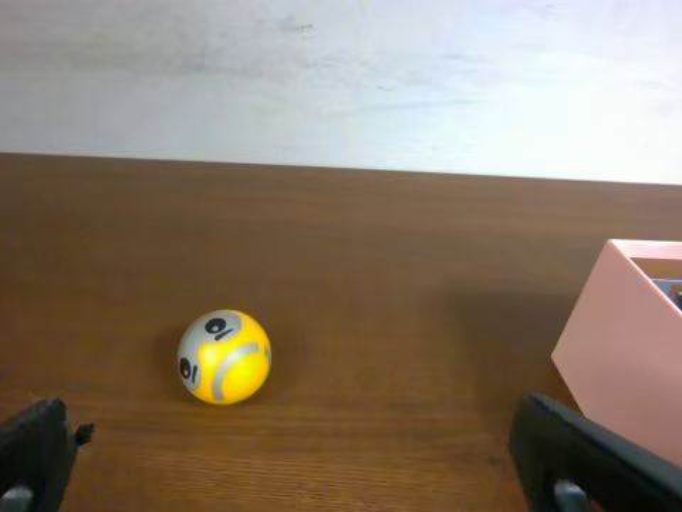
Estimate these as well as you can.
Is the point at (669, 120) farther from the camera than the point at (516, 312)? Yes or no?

yes

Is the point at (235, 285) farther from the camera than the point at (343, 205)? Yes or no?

no

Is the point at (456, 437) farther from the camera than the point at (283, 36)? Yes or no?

no

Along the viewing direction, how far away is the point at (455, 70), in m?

0.563m

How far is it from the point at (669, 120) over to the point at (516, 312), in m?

0.393m

